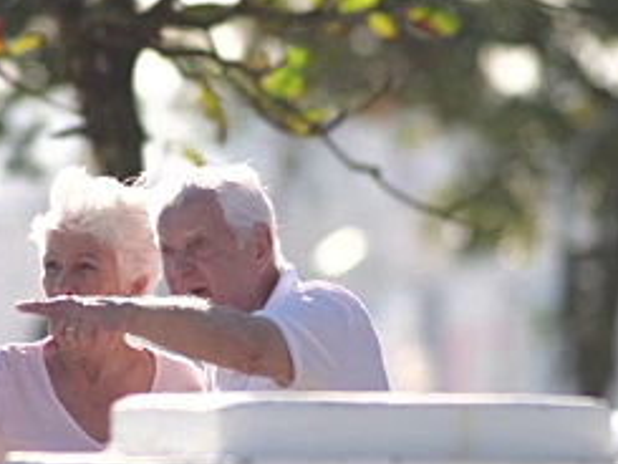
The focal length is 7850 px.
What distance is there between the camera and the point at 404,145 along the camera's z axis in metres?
61.2

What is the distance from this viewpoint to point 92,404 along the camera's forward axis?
565 inches

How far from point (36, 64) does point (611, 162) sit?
1272 inches

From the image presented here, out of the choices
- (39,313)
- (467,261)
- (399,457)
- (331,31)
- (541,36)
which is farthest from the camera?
(467,261)

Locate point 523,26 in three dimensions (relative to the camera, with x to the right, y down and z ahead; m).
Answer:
(1.48, -1.42, 54.26)

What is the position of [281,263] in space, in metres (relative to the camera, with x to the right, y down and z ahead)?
(-0.05, 0.05, 13.63)

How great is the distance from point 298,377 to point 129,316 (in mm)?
827

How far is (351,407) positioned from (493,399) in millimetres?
170

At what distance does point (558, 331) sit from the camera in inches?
2729

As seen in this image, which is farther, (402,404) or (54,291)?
(54,291)

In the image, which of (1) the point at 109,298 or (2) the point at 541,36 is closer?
(1) the point at 109,298

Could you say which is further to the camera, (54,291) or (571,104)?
(571,104)

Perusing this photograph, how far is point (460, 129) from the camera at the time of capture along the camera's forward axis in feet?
195

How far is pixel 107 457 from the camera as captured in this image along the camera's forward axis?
887 cm

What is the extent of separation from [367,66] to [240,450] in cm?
4560

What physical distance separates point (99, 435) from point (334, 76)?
38.0m

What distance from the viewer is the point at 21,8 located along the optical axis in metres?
26.2

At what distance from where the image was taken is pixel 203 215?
1343 centimetres

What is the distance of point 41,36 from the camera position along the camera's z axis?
21.0m

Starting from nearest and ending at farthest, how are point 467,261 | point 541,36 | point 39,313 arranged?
point 39,313 → point 541,36 → point 467,261

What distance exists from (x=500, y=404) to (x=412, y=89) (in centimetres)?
4764

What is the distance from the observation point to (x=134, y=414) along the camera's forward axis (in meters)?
8.94

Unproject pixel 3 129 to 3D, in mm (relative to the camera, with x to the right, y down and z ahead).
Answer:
(-1256, -420, 32292)
